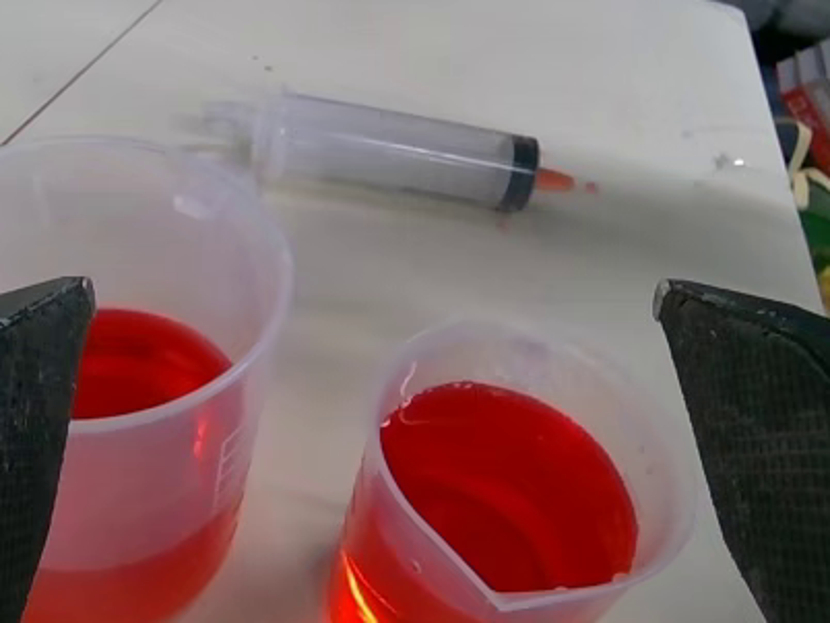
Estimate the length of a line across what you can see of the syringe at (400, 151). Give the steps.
Physical size: about 17.1 cm
Endpoints: (211, 129), (560, 171)
Apparent size = sqrt((560 - 211)^2 + (171 - 129)^2) = 352 px
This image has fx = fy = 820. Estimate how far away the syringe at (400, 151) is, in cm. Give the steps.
Depth = focal length * physical size / apparent size = 820 * 17.1 / 352 = 39.8 cm
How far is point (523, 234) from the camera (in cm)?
37.4
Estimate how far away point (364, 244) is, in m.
0.348
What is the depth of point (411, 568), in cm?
17.3
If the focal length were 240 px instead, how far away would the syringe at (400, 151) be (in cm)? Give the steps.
Depth = focal length * physical size / apparent size = 240 * 17.1 / 352 = 11.7 cm
